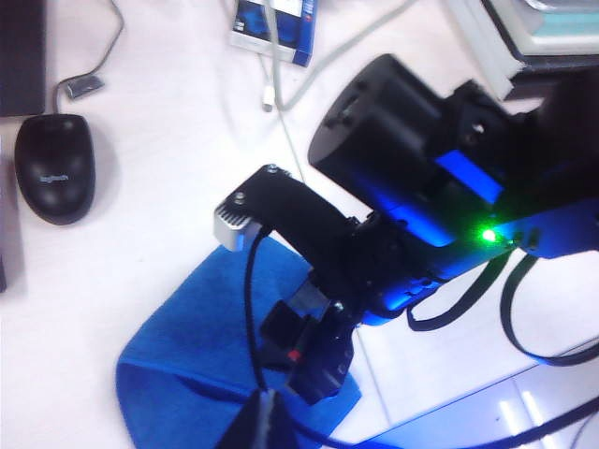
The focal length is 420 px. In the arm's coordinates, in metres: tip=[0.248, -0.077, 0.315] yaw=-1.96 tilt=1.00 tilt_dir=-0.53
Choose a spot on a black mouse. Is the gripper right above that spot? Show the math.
Black mouse: pixel (54, 166)
Where the gripper would land: (213, 430)
Offset right in the picture ≈ -0.160 m
Offset up in the picture ≈ 0.199 m
Picture right, in the arm's axes = (cos(yaw), sin(yaw)) = (cos(-1.96), sin(-1.96)) = (-0.379, -0.925)
Picture up, in the arm's axes = (-sin(yaw), cos(yaw)) = (0.925, -0.379)
Move = offset right · picture right + offset up · picture up = -0.160 · (-0.379, -0.925) + 0.199 · (0.925, -0.379) = (0.245, 0.073) m
New position = tip + move = (0.248, -0.077) + (0.245, 0.073) = (0.493, -0.004) m
Length of the move = √(0.245² + 0.073²) = 0.256 m
Lined up (within 0.02 m)? 0.256 ≥ 0.02, so no
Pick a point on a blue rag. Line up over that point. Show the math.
Blue rag: pixel (185, 381)
Where the gripper would land: (213, 430)
Offset right in the picture ≈ -0.026 m
Offset up in the picture ≈ 0.036 m
Picture right, in the arm's axes = (cos(yaw), sin(yaw)) = (cos(-1.96), sin(-1.96)) = (-0.379, -0.925)
Picture up, in the arm's axes = (-sin(yaw), cos(yaw)) = (0.925, -0.379)
Move = offset right · picture right + offset up · picture up = -0.026 · (-0.379, -0.925) + 0.036 · (0.925, -0.379) = (0.043, 0.010) m
New position = tip + move = (0.248, -0.077) + (0.043, 0.010) = (0.291, -0.067) m
Length of the move = √(0.043² + 0.010²) = 0.044 m
Lined up before the move (within 0.02 m)? 0.044 ≥ 0.02, so no
